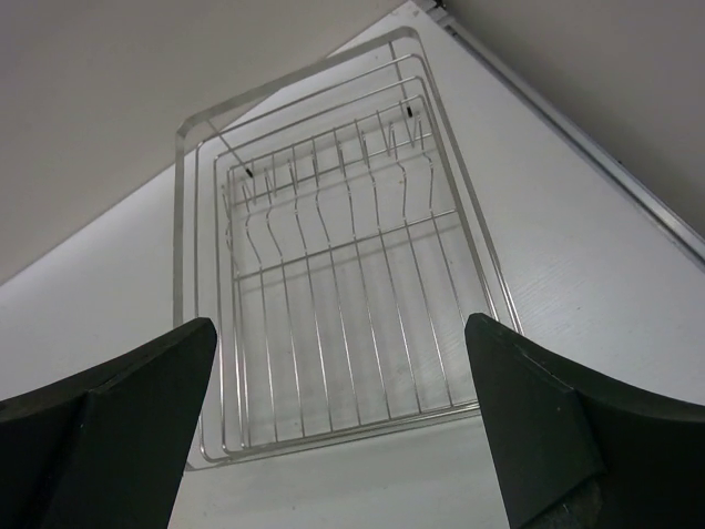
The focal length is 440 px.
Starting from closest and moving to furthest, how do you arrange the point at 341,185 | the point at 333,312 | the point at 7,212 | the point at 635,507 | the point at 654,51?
the point at 635,507 < the point at 654,51 < the point at 333,312 < the point at 341,185 < the point at 7,212

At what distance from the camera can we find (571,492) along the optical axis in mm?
76

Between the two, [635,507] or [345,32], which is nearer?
[635,507]

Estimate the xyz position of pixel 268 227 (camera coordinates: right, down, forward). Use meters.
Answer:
(-0.106, -0.047, 0.559)

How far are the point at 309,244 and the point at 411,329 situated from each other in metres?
0.166

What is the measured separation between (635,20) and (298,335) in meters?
0.433

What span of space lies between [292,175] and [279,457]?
34.2cm

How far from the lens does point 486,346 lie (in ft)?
0.414

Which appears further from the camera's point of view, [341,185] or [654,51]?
[341,185]

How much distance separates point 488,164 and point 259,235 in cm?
29.0

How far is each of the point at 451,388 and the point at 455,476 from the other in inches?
3.04

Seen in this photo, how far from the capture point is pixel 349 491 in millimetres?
415

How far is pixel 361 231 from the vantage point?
0.517 metres

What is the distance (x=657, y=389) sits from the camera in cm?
36.6

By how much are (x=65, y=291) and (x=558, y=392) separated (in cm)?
72.3

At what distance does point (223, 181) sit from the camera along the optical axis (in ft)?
2.029

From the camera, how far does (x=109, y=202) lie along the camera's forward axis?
681 mm

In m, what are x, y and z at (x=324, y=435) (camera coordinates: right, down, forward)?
(-0.028, 0.169, 0.432)

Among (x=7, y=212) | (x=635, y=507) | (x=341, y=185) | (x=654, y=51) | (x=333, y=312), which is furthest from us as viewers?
(x=7, y=212)

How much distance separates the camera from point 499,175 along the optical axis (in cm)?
48.7

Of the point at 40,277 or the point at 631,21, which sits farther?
the point at 40,277

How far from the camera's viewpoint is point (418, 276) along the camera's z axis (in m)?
0.472

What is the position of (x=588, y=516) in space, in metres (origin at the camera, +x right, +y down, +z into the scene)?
(0.040, 0.043, 0.073)
